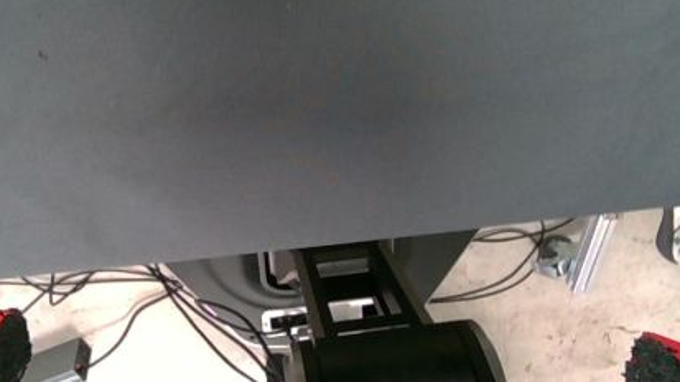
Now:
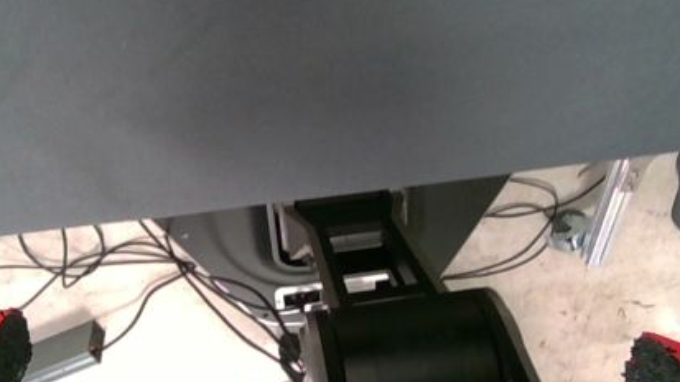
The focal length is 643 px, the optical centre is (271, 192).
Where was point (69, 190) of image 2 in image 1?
[56, 238]
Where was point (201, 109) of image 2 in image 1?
[186, 164]
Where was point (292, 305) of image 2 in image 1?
[278, 328]
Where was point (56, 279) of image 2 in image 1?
[43, 296]
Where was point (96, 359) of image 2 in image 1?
[81, 377]
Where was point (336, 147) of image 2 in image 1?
[317, 201]
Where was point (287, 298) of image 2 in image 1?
[274, 321]
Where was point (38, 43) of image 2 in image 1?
[29, 101]
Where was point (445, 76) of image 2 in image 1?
[423, 137]
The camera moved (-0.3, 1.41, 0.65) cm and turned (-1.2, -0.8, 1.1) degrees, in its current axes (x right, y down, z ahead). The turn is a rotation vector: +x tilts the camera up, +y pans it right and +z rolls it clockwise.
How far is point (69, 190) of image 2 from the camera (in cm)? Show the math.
Match in image 1: (56, 238)
Lens distortion: small
Without the rotation = (56, 238) rotated by (1.2, 0.8, -1.1) degrees = (67, 228)
Disparity in y = 228 - 190 = 38 px
Pixels from centre = 228 - 192 = 36 px
Depth = (focal length × move down - pixels from centre × move ahead) / disparity = (643 × 1.41 - 36 × 0.65) / 38 = (906.63 - 23.4) / 38 = 883.23 / 38 = 23.2 cm
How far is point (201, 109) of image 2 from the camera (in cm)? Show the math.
Match in image 1: (186, 164)
Lens distortion: small
Without the rotation = (186, 164) rotated by (1.2, 0.8, -1.1) degrees = (194, 152)
Disparity in y = 152 - 109 = 43 px
Pixels from centre = 152 - 192 = -40 px
Depth = (focal length × move down - pixels from centre × move ahead) / disparity = (643 × 1.41 - (-40) × 0.65) / 43 = (906.63 - (-26)) / 43 = 932.63 / 43 = 21.7 cm
